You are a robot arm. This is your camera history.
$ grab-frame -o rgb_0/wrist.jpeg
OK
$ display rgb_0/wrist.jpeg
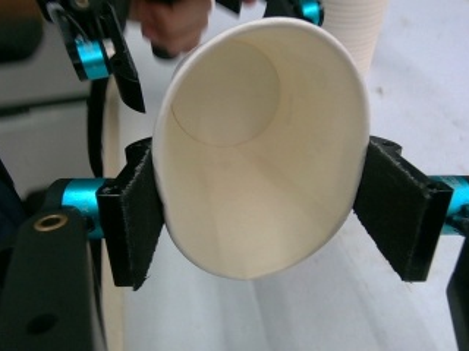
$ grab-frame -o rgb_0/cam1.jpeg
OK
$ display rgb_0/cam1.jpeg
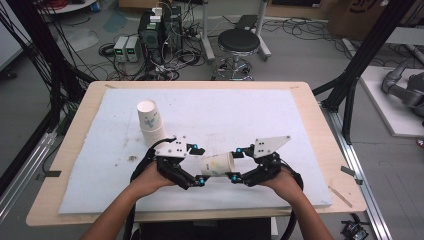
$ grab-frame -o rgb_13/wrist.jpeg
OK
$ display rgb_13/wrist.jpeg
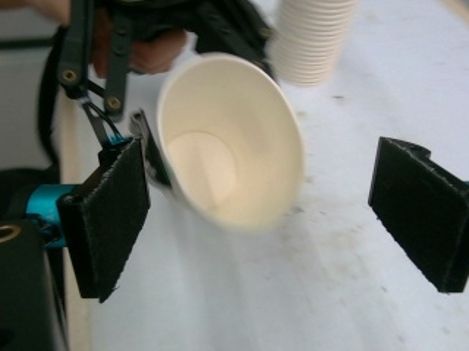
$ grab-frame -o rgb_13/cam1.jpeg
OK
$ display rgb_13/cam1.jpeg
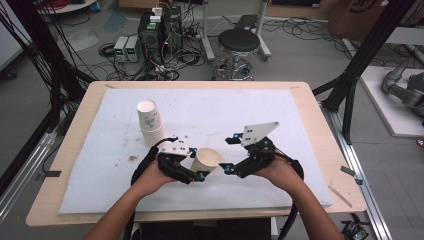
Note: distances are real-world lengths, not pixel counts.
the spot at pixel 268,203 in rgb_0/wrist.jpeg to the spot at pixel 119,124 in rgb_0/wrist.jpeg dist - 0.226 metres
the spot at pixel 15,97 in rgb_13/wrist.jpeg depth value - 1.108 metres
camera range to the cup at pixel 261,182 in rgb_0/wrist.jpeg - 0.136 metres
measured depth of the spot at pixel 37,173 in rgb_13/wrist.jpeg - 0.378 metres
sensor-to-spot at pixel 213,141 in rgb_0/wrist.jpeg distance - 0.153 metres
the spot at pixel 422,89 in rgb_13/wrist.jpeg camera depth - 0.354 metres
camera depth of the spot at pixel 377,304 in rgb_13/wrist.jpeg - 0.220 metres
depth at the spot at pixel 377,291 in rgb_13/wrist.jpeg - 0.225 metres
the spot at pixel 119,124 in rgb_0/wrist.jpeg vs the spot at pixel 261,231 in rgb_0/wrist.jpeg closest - the spot at pixel 261,231 in rgb_0/wrist.jpeg
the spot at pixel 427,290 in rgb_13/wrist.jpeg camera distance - 0.228 metres
